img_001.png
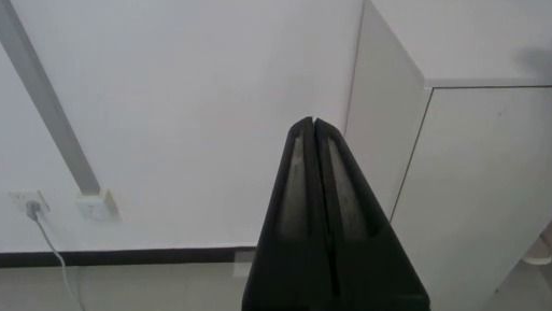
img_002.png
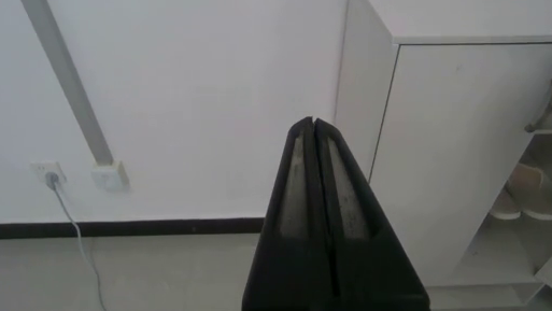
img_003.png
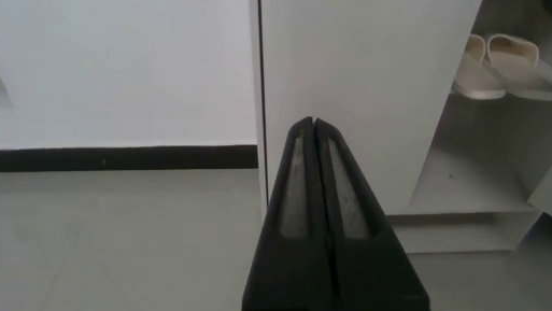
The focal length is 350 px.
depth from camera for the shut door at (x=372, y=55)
15.5 in
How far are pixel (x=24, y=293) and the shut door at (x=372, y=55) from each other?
28.0 in
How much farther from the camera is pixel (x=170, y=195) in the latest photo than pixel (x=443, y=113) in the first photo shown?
18.0 in
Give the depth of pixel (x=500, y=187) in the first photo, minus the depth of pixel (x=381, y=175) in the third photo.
-4.4 in
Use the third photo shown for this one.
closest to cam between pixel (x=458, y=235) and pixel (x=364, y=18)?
pixel (x=364, y=18)
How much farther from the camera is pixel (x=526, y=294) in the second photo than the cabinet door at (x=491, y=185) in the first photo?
18.1 in
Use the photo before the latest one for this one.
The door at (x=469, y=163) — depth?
20.9 in
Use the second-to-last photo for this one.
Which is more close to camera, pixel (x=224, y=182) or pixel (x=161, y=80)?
pixel (x=161, y=80)
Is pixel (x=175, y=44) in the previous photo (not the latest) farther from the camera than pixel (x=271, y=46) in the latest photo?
yes
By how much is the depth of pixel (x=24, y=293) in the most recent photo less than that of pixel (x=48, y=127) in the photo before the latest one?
5.7 in
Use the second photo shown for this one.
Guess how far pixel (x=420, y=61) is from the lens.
15.9 in
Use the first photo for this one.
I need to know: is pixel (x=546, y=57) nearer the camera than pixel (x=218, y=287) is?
yes
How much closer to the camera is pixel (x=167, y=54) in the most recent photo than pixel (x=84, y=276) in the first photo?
11.5 in
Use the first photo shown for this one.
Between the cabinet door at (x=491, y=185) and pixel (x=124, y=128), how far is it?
24.0 in
